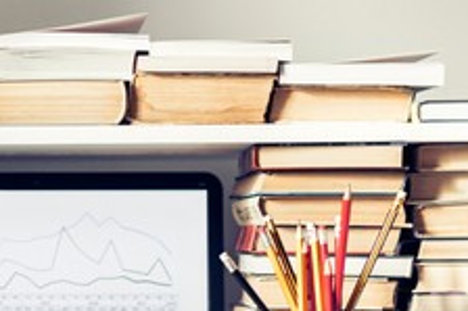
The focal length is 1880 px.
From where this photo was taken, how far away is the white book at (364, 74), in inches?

74.5 inches

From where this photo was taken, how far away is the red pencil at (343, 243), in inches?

72.9 inches

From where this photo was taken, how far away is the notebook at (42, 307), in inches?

78.2 inches

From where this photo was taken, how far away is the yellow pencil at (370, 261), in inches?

73.3 inches

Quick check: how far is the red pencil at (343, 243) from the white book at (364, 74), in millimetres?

178 millimetres

